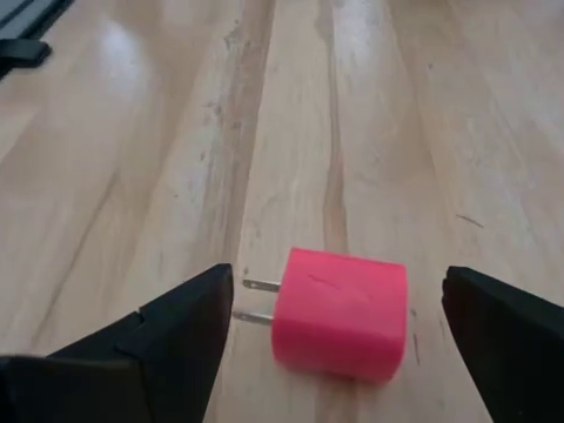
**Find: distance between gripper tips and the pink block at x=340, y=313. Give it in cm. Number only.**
1

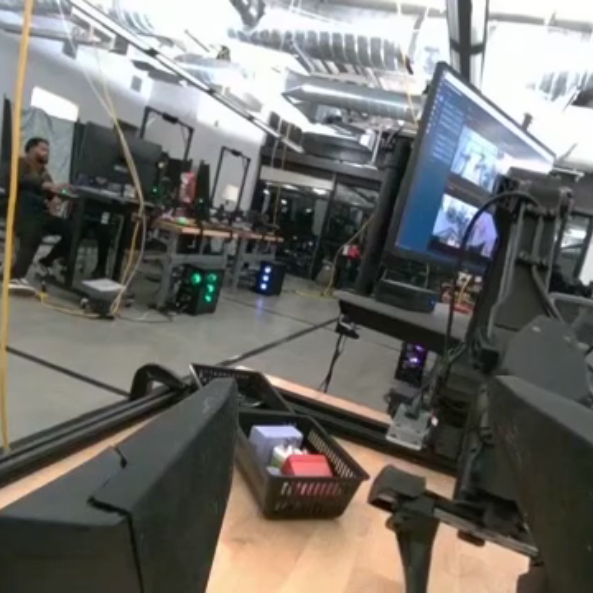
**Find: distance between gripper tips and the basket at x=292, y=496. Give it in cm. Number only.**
43

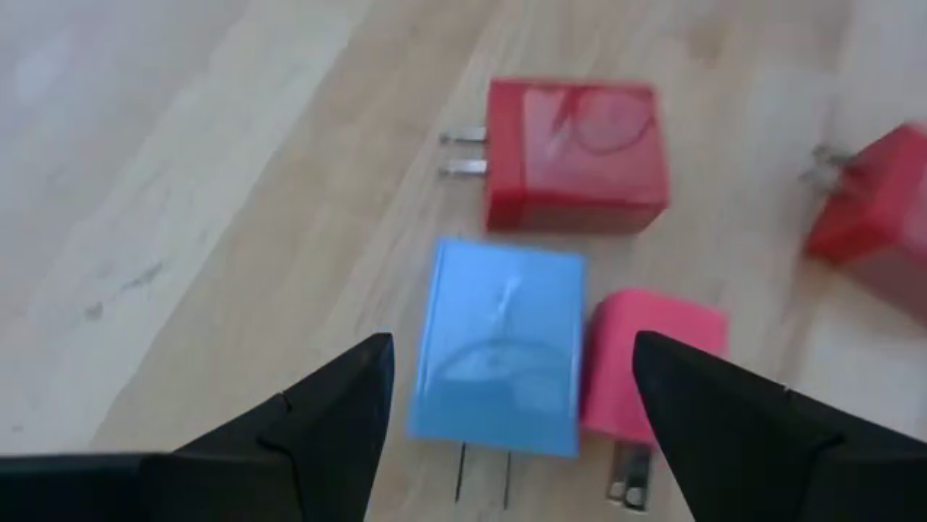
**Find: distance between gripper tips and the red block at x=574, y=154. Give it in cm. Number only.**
8

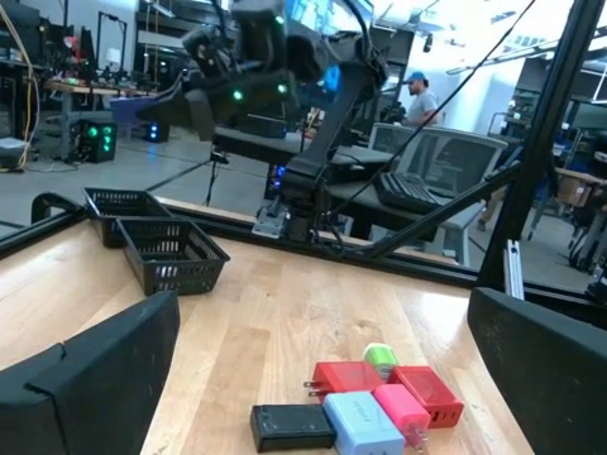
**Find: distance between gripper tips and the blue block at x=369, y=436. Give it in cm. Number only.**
26

